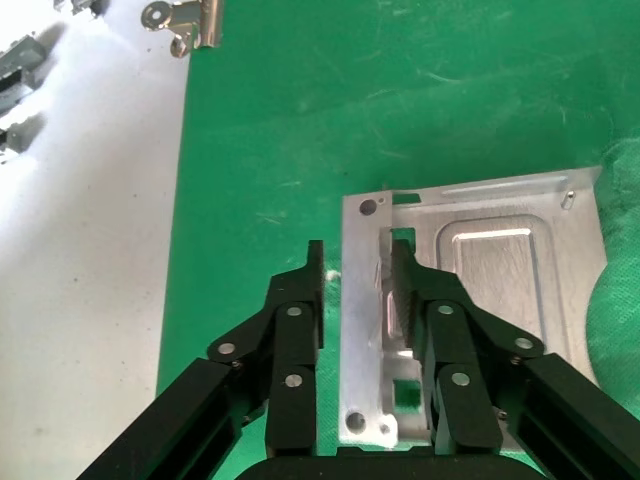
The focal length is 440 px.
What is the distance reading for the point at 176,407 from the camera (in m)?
0.090

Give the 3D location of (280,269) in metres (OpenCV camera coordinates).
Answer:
(-0.021, 0.016, 0.237)

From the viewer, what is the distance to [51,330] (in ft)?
1.442

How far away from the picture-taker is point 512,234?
0.201 m

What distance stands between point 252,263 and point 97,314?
10.26 inches

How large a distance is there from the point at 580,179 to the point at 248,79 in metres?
0.203

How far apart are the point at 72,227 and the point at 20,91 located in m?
0.236

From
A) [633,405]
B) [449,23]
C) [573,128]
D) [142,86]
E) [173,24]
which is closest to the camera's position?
[633,405]

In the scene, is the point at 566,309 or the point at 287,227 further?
the point at 287,227

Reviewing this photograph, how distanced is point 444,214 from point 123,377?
32.7 centimetres

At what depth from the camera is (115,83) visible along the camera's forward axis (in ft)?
1.704

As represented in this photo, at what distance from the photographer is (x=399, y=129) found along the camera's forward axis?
23.9cm

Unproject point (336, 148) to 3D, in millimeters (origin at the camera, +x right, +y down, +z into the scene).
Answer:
(9, -52, 248)

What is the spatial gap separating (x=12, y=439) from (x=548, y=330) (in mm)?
484

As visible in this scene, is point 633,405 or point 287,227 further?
point 287,227

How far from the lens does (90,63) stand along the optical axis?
0.551m

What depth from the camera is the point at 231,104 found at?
0.929 feet

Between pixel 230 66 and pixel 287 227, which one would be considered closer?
pixel 287 227

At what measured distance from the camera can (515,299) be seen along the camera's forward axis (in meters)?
0.193

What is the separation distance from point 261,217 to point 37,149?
431 mm

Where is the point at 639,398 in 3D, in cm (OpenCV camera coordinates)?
(12.8, 6.4, 16.9)

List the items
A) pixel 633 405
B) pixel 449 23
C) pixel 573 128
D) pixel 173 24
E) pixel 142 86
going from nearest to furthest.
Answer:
pixel 633 405 → pixel 573 128 → pixel 449 23 → pixel 173 24 → pixel 142 86

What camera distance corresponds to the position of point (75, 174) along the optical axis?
1.624 ft
